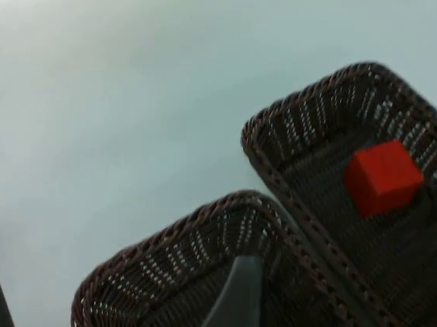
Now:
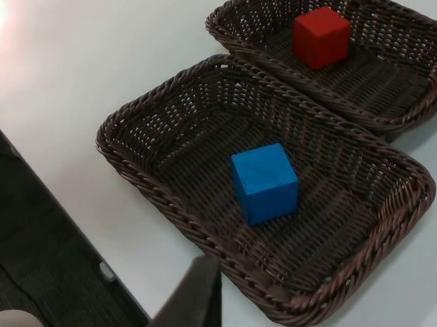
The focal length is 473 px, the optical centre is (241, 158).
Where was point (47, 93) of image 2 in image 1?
[38, 168]
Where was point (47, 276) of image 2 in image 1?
hidden
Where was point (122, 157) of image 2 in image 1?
out of view
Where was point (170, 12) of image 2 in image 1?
[206, 65]
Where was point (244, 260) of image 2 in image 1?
out of view
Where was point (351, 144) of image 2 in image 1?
out of view
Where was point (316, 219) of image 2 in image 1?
out of view
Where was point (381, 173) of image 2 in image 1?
out of view
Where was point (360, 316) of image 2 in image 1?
out of view
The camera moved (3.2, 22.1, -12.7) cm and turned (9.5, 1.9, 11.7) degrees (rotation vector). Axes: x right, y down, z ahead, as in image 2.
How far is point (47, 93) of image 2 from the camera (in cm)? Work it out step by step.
Same point in image 1: (38, 168)
Lens distortion: small
Corrected for the turn = (38, 168) rotated by (-9.5, -1.9, -11.7) degrees = (29, 292)
Shift in y = 292 - 93 = 199 px
Pixels from centre = 292 - 158 = 134 px
Depth = (focal length * move down - pixels from centre * move ahead) / shift = (473 * 22.1 - 134 * (-12.7)) / 199 = (10453.3 - (-1701.8)) / 199 = 12155.1 / 199 = 61.1 cm
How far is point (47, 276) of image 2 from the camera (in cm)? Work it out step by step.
Same point in image 1: hidden, so can't triangulate
Depth by eye ≈ 127.1 cm
